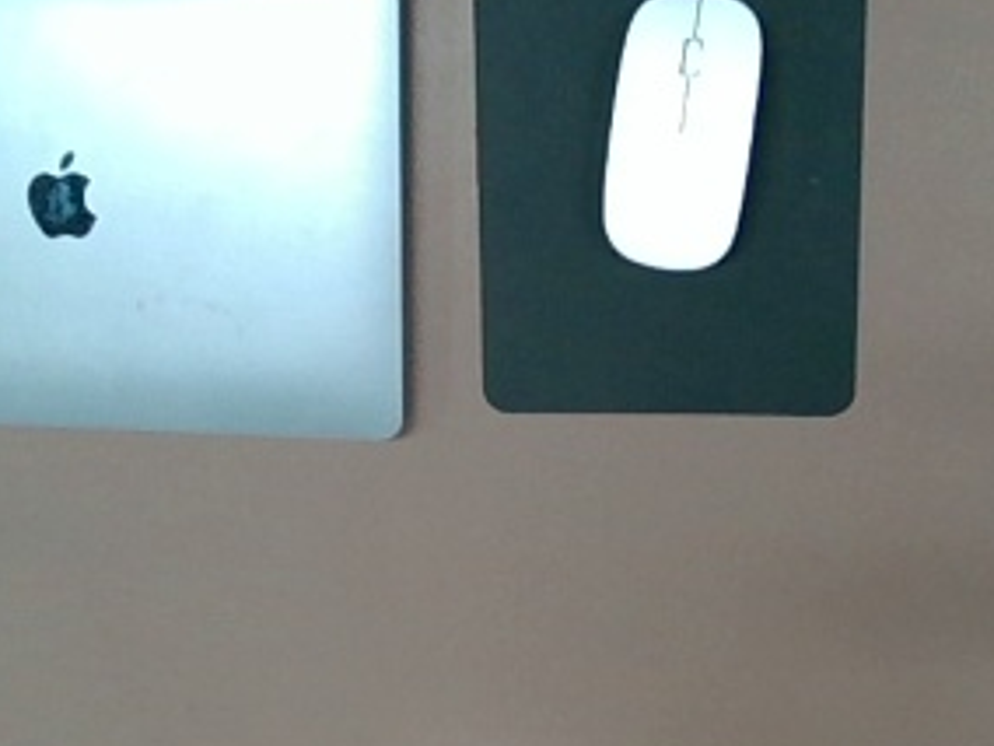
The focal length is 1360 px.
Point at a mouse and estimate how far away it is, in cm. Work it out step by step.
Location: (691, 57)
Edge pixels: (614, 120), (750, 139)
Span in pixels = √((750 − 614)² + (139 − 120)²) = 137 px
Real span ≈ 5.7 cm
Distance = focal length × real span / span in pixels = 1360 × 5.7 / 137 = 56.6 cm
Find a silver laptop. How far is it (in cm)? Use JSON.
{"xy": [61, 176], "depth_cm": 59.1}
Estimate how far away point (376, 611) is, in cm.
63.0
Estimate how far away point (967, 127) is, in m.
0.57
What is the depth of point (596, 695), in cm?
63.2
